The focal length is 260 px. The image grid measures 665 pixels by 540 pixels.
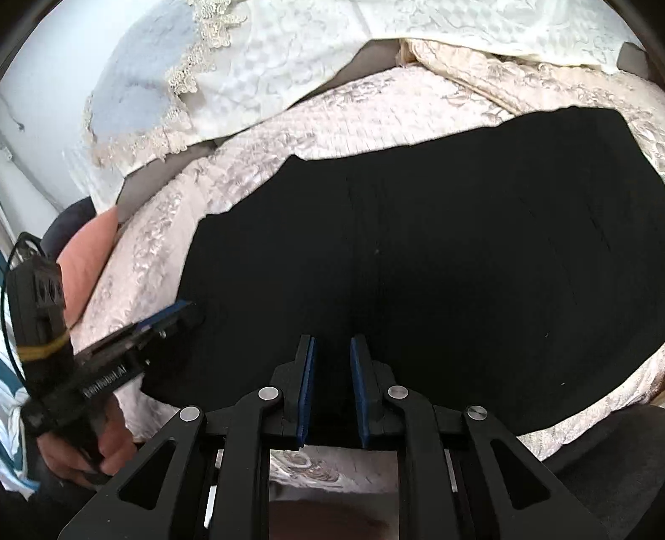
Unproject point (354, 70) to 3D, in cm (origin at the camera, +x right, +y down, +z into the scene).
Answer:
(4.4, -39.7, 40.1)

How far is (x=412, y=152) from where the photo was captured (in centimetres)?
17.3

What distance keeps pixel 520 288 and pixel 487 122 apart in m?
0.18

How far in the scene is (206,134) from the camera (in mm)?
538

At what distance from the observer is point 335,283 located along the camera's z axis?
0.480 ft

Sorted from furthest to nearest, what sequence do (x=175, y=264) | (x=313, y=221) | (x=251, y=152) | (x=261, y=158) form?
(x=251, y=152), (x=261, y=158), (x=175, y=264), (x=313, y=221)

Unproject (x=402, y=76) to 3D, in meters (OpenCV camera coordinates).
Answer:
(0.116, -0.324, 0.332)

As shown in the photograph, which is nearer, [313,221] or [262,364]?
[262,364]

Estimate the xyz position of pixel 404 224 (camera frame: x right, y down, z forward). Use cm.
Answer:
(4.1, -2.6, 14.3)

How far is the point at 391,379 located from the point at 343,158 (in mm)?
180

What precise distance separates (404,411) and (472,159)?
15.6cm

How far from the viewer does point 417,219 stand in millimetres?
141

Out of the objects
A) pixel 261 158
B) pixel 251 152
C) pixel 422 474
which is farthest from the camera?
pixel 251 152

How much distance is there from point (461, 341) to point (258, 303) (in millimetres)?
124

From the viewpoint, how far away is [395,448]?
0.212ft

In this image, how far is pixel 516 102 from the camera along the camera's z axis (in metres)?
0.18

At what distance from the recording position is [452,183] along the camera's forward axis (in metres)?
0.14

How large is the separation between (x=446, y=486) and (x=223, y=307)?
0.18 meters

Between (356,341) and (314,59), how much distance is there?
1.718 feet

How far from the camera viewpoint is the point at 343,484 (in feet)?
0.36

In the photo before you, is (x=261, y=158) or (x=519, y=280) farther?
(x=261, y=158)

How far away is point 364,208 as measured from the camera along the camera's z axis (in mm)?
163

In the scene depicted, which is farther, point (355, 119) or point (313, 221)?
point (355, 119)
